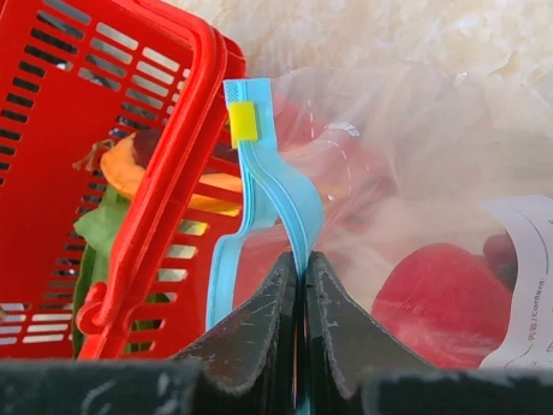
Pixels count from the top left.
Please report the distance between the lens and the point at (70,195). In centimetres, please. Around 54.8 centimetres
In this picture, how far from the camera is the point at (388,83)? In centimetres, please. Around 44.6 centimetres
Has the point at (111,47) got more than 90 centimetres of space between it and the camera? No
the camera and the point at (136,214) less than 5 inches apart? No
